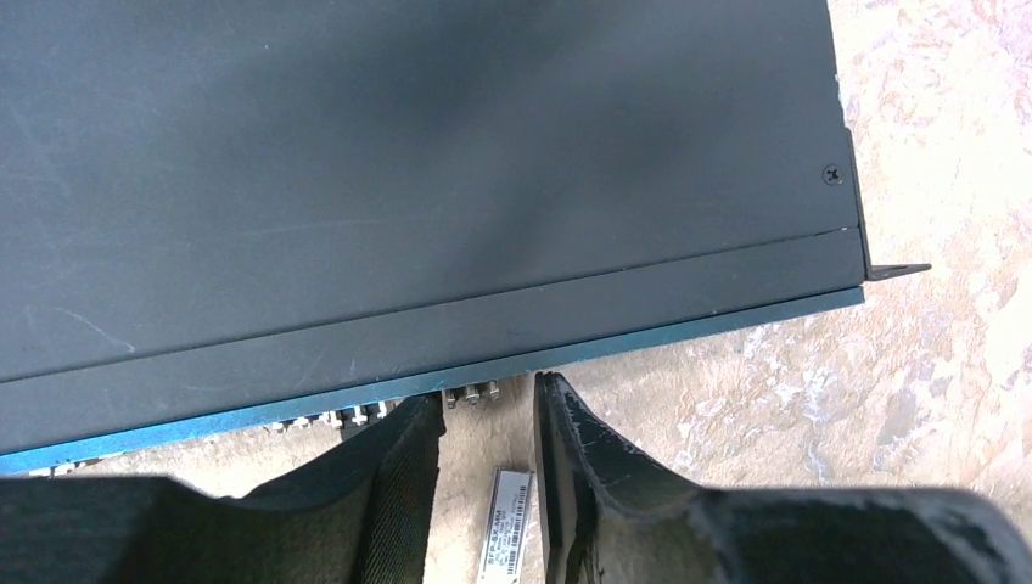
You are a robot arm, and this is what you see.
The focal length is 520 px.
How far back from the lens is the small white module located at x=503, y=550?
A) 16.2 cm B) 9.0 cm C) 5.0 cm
A)
